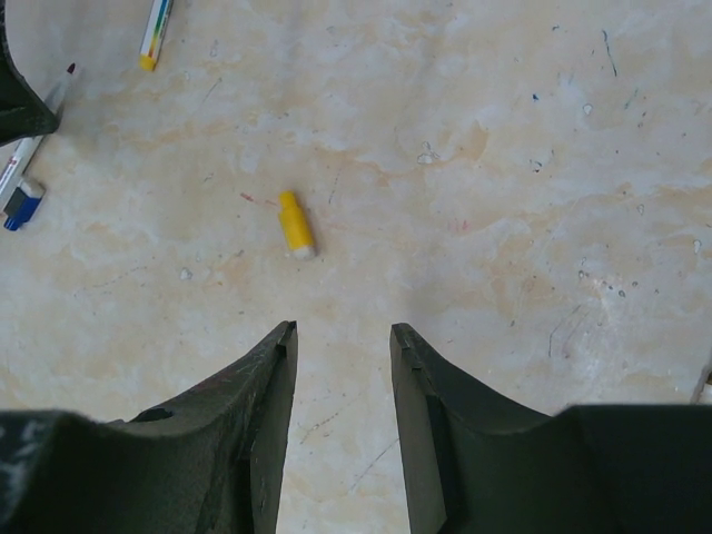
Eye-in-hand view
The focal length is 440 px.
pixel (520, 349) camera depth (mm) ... 230
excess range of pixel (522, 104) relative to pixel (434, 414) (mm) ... 148
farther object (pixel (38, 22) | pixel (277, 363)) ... pixel (38, 22)
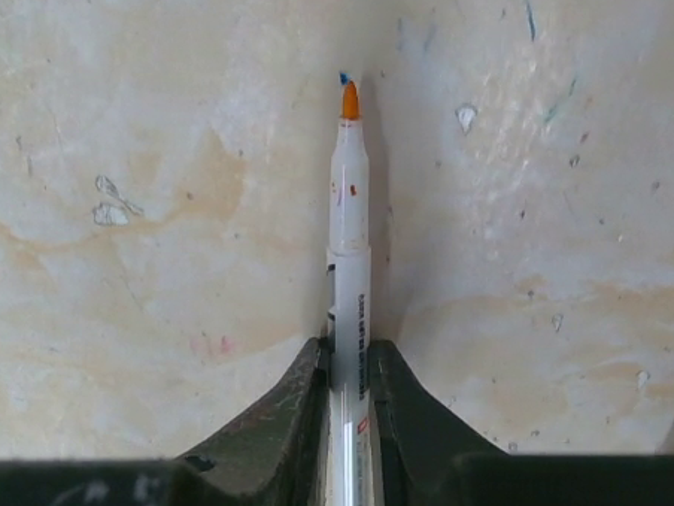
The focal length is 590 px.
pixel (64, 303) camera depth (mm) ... 152
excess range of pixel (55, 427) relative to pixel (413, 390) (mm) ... 67
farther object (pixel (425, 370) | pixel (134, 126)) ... pixel (425, 370)
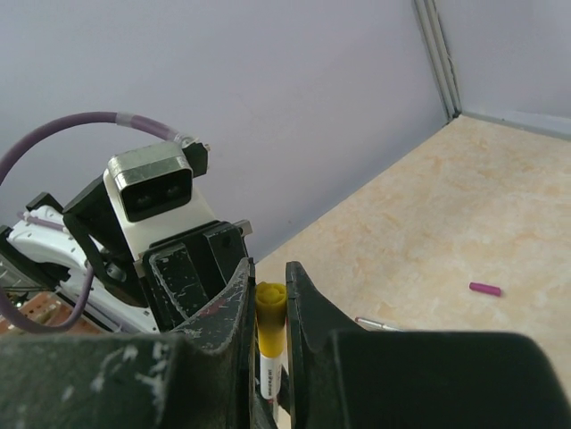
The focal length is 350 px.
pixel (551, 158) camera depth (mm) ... 623
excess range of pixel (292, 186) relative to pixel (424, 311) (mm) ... 322
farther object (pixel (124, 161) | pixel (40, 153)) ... pixel (40, 153)
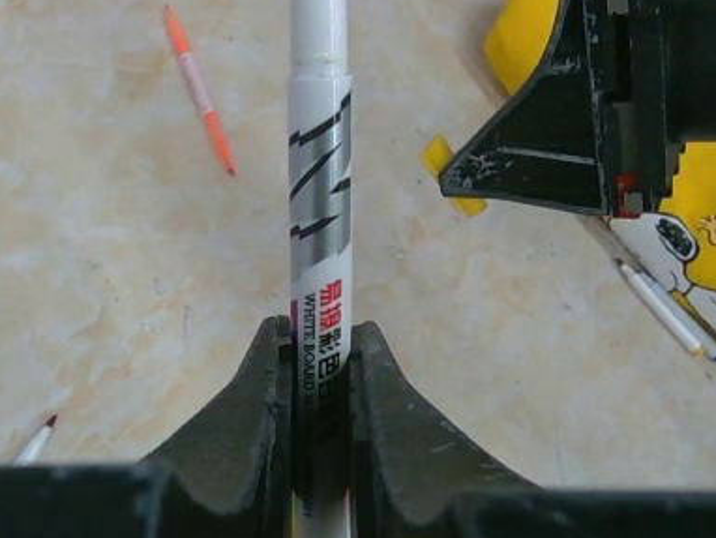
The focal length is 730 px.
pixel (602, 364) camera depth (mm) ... 505
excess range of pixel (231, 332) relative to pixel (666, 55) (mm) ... 170
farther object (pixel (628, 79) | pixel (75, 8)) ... pixel (75, 8)
